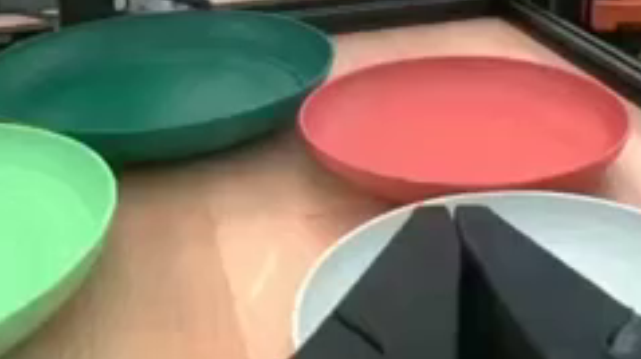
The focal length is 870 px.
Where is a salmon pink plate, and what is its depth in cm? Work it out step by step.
Pixel: (446, 124)
Edge pixels: (304, 136), (625, 115)
Span in the image = sqrt((625 - 304)^2 + (136 - 115)^2) = 322 px
Physical span: about 19.0 cm
Depth = focal length * physical span / span in the image = 870 * 19.0 / 322 = 51.3 cm
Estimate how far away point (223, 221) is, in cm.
45.7
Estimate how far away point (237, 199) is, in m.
0.479
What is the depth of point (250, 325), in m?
0.372
